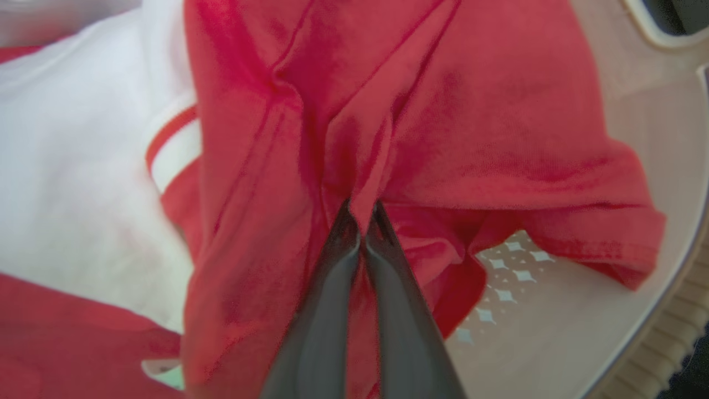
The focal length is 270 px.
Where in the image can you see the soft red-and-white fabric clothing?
[443, 111]

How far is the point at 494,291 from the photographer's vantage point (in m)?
0.12

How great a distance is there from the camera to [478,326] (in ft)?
0.37
